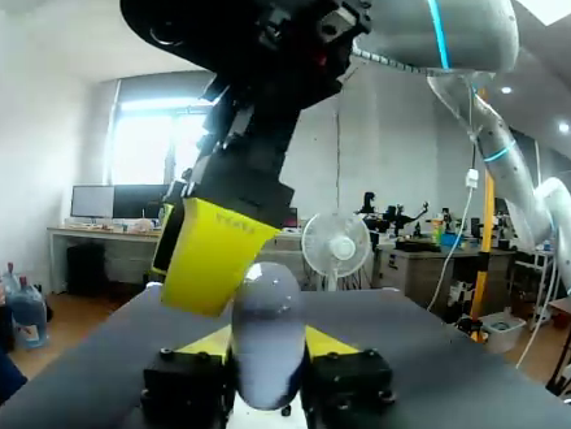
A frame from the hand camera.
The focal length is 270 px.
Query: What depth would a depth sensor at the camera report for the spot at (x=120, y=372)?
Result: 0.26 m
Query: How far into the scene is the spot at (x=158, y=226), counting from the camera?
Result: 2.24 m
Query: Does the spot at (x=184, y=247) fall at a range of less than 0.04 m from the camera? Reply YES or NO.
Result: NO
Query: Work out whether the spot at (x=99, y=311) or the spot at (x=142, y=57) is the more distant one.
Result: the spot at (x=142, y=57)
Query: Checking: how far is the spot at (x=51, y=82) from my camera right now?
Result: 1.75 m
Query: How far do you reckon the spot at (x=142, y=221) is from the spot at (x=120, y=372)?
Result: 2.09 m
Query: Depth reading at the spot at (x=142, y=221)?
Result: 2.09 m
